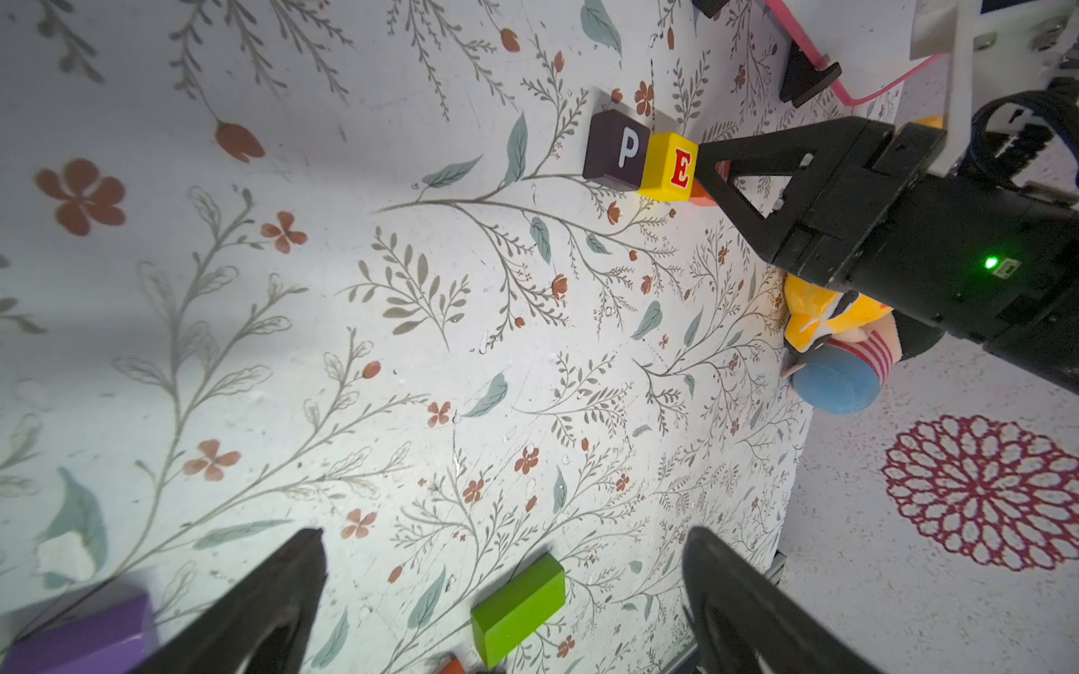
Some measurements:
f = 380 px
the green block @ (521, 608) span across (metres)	0.035
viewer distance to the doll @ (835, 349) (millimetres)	394
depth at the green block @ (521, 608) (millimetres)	218
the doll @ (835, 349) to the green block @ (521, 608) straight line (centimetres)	40.1
